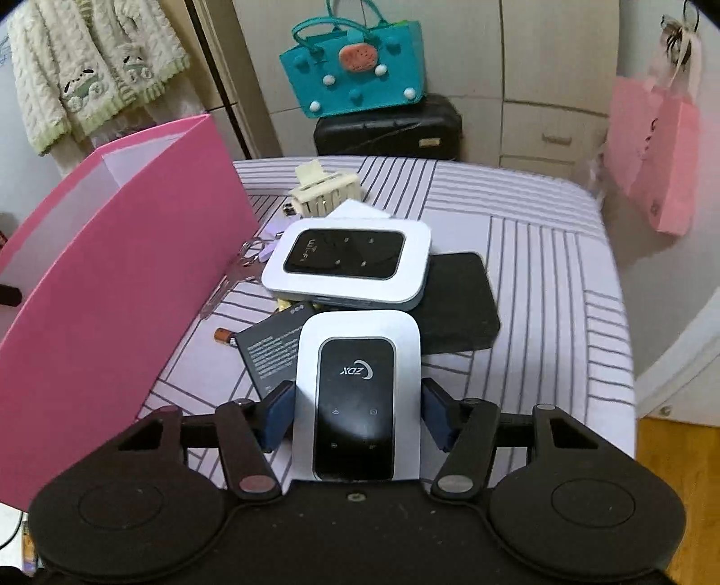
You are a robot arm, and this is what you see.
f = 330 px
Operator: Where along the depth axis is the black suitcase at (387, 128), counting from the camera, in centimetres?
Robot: 69.8 centimetres.
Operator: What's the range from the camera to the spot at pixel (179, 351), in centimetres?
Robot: 21.3 centimetres.
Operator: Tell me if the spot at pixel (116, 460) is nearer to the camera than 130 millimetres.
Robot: Yep.
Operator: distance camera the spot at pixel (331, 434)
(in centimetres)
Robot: 12.3 centimetres.
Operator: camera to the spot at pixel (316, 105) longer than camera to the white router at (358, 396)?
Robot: Yep.
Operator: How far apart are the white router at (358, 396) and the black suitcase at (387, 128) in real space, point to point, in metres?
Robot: 0.738 metres.
